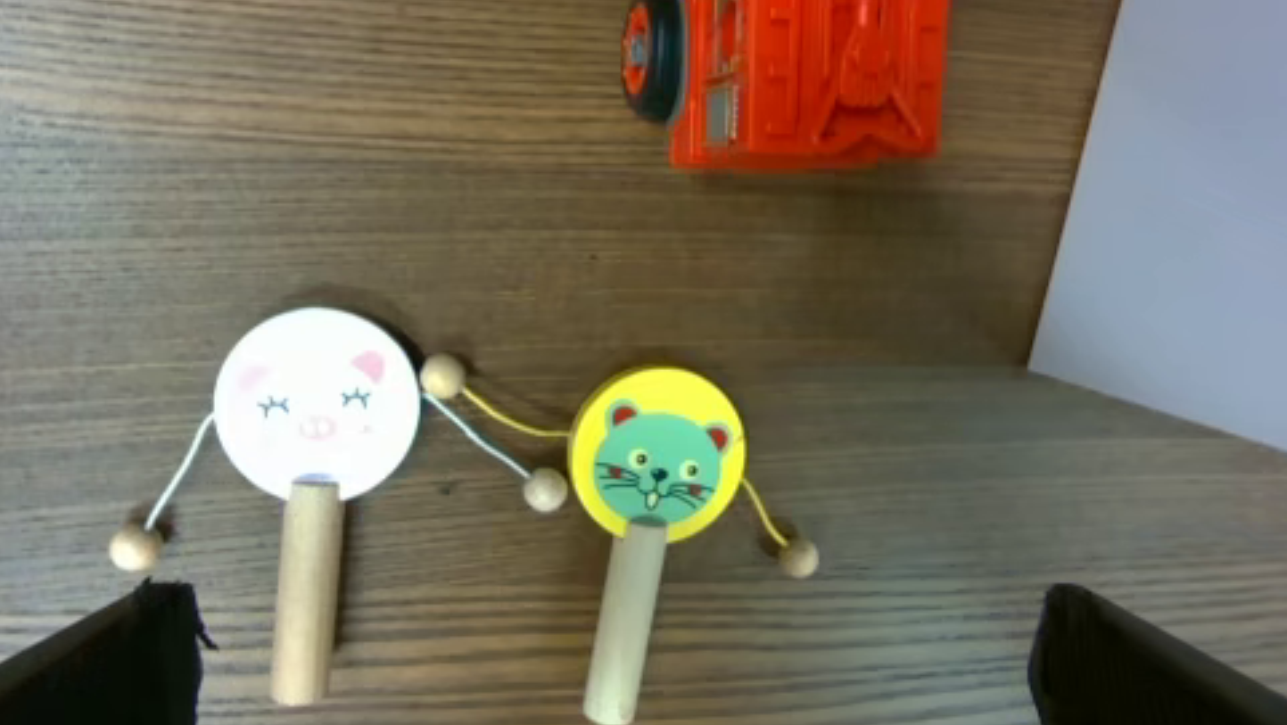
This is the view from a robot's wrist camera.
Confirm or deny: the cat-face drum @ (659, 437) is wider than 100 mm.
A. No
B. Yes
A. No
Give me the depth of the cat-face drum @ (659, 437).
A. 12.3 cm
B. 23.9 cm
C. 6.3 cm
B. 23.9 cm
